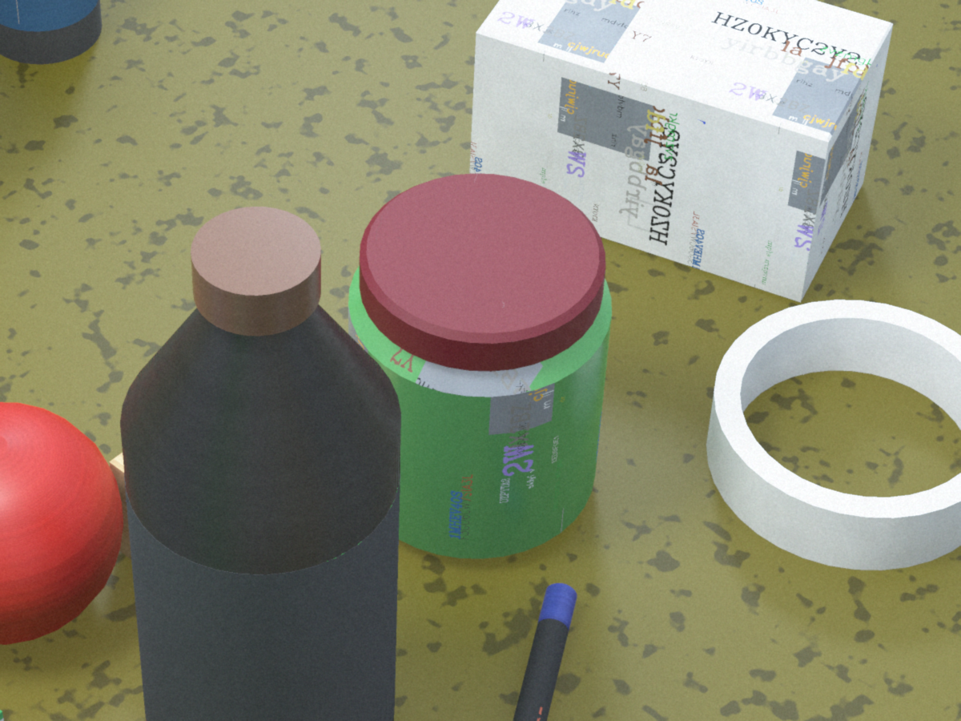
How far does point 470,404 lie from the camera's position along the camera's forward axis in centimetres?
73.3

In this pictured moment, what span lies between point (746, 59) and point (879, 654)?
7.90 inches

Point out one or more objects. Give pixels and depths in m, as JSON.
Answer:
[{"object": "box", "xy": [687, 122], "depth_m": 0.839}, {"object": "jar", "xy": [487, 357], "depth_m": 0.724}]

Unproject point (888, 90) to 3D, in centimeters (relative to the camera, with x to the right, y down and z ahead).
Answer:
(14.7, -9.8, 95.0)

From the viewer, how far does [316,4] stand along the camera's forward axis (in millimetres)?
972

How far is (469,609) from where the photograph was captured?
30.49 inches

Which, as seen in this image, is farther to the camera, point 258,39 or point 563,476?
point 258,39

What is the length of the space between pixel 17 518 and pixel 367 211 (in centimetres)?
21.9

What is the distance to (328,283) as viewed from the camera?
0.869m

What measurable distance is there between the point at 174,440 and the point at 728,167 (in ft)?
0.916

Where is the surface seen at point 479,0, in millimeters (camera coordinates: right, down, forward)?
(0, -134, 978)

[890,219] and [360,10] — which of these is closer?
[890,219]

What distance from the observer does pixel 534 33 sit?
0.851 meters

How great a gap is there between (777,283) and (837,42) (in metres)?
0.081

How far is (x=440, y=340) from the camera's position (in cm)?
72.2

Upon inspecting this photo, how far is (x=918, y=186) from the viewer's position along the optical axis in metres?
0.914

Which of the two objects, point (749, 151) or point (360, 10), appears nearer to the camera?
point (749, 151)

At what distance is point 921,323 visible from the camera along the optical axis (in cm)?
83.2
